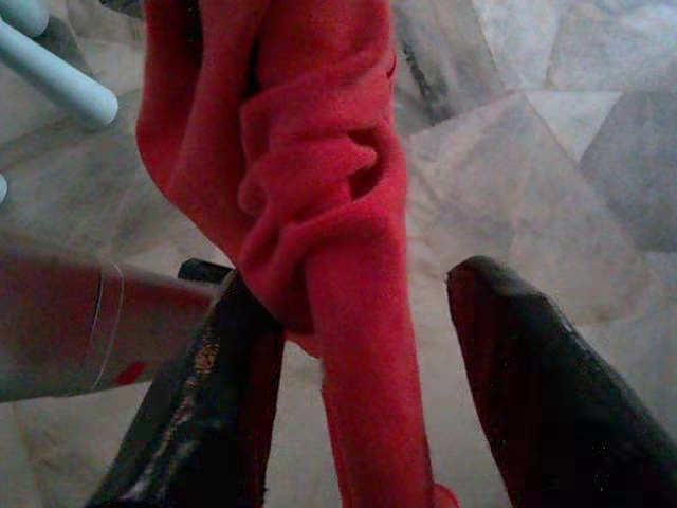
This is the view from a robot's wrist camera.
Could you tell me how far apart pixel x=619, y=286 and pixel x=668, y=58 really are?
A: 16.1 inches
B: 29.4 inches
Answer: A: 16.1 inches
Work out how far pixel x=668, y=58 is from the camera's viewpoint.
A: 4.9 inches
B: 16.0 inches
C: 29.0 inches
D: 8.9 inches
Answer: C: 29.0 inches
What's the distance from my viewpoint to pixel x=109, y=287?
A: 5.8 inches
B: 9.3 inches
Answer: B: 9.3 inches
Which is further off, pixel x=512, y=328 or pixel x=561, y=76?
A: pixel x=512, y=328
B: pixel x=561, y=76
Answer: B: pixel x=561, y=76
